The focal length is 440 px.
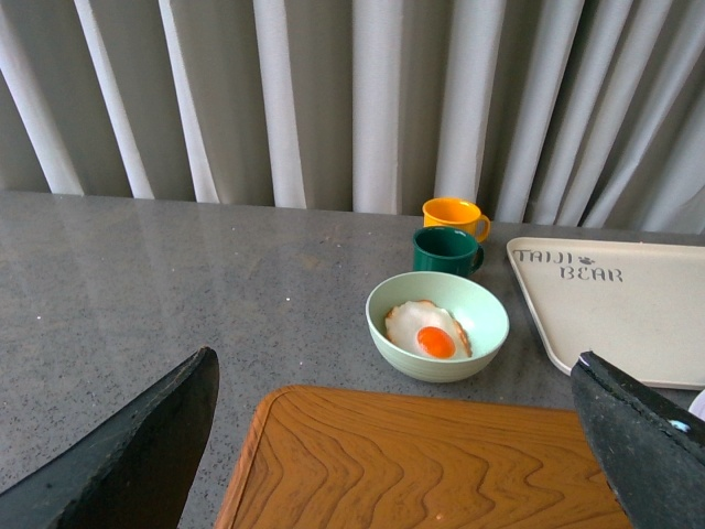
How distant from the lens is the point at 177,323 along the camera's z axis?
18.39 inches

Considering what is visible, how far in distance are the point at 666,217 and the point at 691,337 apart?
0.280 m

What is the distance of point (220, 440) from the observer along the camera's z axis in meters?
0.343

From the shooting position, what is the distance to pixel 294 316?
1.570 feet

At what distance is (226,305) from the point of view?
0.494 metres

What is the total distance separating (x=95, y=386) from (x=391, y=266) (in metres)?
0.349

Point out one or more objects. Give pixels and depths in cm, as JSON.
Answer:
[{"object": "wooden board", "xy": [420, 463], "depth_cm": 31.8}]

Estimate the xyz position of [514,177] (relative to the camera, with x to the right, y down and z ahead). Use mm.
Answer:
(244, -139, 654)

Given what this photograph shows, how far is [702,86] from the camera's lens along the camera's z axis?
56.3 centimetres

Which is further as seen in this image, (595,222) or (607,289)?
(595,222)

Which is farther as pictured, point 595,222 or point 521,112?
point 595,222

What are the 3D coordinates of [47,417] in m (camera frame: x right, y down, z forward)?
(-0.254, 0.122, 0.364)

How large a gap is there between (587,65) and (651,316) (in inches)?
12.35

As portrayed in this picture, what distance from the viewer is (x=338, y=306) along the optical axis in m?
0.495

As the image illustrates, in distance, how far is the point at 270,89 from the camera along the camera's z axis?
599mm

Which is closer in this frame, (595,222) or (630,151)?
(630,151)

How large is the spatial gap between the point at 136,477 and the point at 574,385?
3.57 inches

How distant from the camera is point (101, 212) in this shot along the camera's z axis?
0.700 metres
